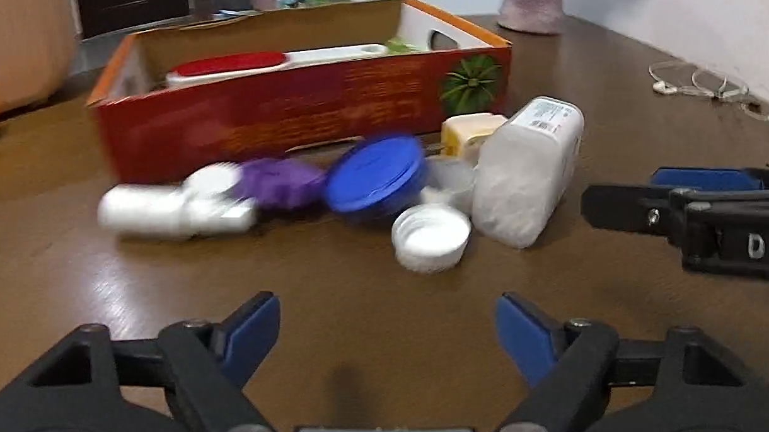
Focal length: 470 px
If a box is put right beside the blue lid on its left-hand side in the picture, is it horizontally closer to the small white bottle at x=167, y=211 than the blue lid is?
Yes.
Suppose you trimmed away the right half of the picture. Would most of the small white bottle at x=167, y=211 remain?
Yes.
